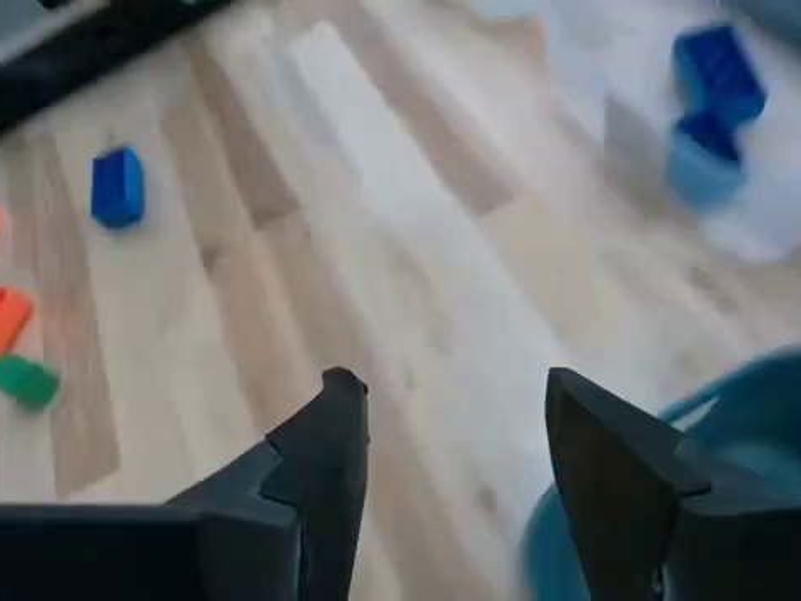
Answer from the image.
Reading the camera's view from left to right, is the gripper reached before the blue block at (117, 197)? No
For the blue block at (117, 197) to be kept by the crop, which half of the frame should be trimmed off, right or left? Right
